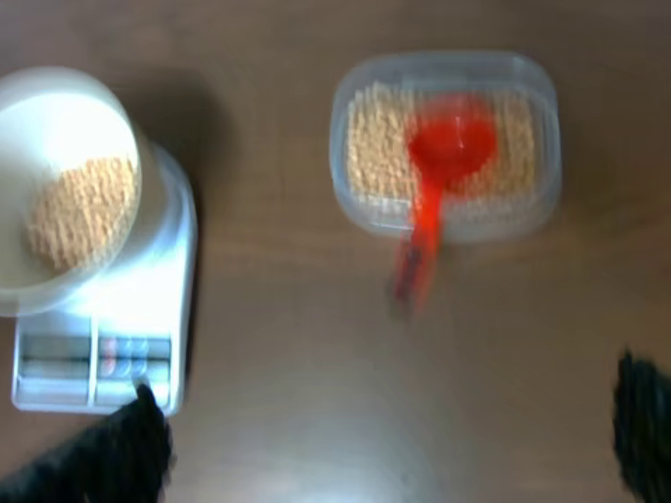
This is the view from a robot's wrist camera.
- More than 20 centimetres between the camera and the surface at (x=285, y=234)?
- yes
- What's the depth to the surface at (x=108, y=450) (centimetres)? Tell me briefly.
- Relative to the camera, the surface at (x=108, y=450) sits at a depth of 8.2 centimetres.
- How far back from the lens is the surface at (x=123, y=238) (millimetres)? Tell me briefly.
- Seen from the camera, the surface at (x=123, y=238) lies at a depth of 317 millimetres.
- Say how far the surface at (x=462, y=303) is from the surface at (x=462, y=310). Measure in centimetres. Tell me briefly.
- Straight-line distance, the surface at (x=462, y=303) to the surface at (x=462, y=310): 0.6 centimetres.
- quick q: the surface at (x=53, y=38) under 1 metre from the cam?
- yes
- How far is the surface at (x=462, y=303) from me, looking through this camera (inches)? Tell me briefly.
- The distance between the lens and the surface at (x=462, y=303) is 14.3 inches.
